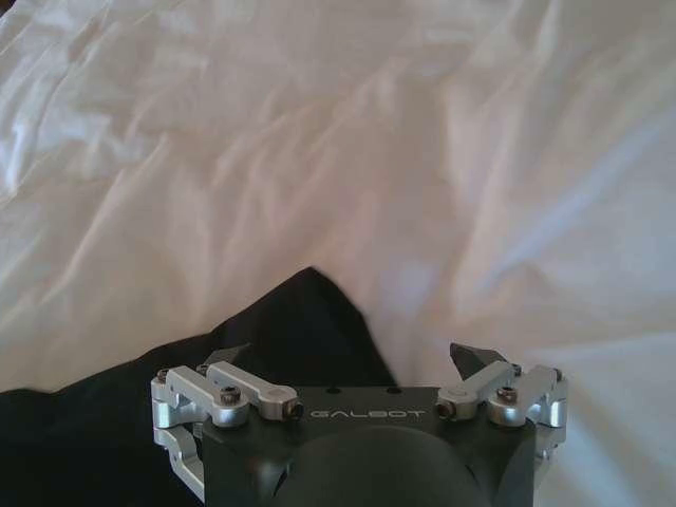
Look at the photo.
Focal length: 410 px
**Estimate, in the real 3D scene, the distance from the spot at (85,257) to the black shirt at (301,318). Roughly is fine.**
20 centimeters.

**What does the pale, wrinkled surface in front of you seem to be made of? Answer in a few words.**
Soft woven fabric

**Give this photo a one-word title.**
Fabric

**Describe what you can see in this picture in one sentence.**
My open gripper is above a wrinkled white sheet, with a piece of black cloth lying on it at the lower left.

